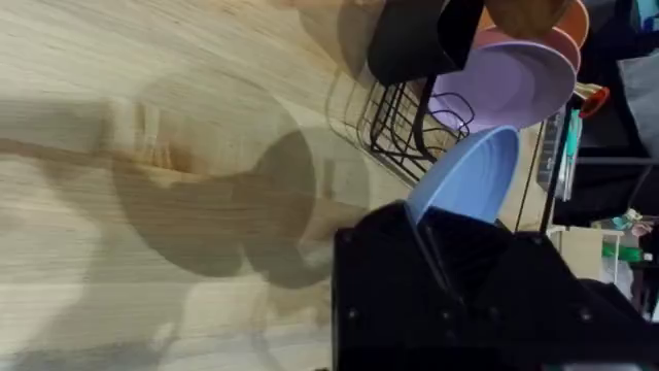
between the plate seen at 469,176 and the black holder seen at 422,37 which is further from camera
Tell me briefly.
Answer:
The black holder, by depth.
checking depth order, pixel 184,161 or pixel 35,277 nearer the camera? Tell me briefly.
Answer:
I'd say pixel 35,277.
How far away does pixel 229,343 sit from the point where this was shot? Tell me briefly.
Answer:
350 millimeters.
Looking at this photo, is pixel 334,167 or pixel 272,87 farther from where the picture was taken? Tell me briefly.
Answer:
My answer is pixel 334,167.
